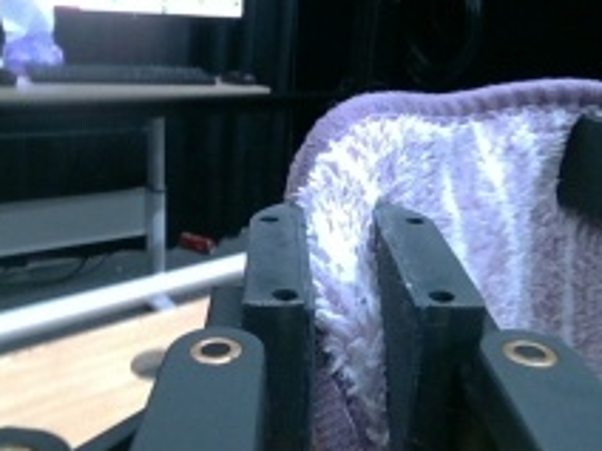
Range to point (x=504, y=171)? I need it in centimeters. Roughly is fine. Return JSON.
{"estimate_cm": 15}
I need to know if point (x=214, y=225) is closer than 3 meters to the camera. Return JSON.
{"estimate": true}
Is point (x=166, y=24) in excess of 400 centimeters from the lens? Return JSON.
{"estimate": false}
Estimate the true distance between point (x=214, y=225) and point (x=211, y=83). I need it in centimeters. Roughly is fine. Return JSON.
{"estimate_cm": 109}
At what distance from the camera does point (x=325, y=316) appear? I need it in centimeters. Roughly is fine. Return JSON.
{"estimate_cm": 9}
